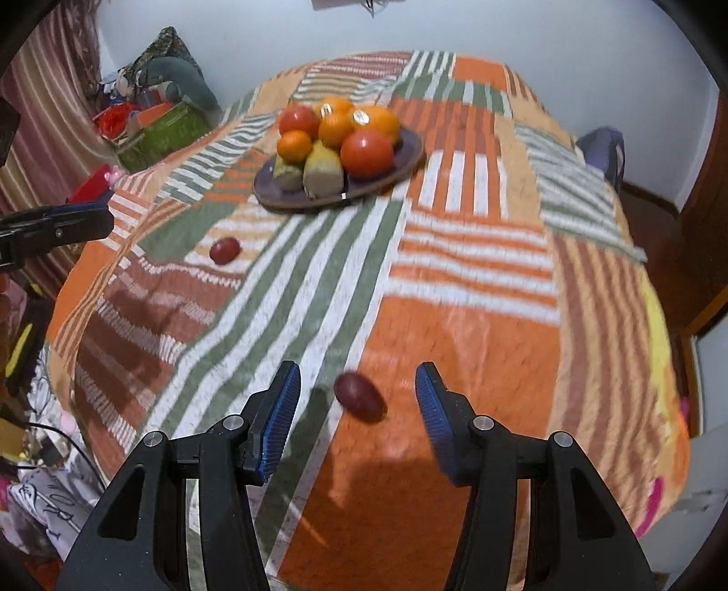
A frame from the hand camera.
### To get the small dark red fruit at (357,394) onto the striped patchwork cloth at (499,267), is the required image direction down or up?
up

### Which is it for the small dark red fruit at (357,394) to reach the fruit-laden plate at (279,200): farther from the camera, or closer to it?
farther

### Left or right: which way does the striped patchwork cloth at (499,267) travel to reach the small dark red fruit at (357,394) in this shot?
left

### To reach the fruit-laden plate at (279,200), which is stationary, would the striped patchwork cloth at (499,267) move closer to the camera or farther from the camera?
farther

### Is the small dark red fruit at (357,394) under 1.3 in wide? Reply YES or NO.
YES

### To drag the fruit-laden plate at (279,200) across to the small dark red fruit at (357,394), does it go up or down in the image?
down

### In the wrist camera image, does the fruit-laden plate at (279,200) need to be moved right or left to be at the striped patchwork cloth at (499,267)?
right

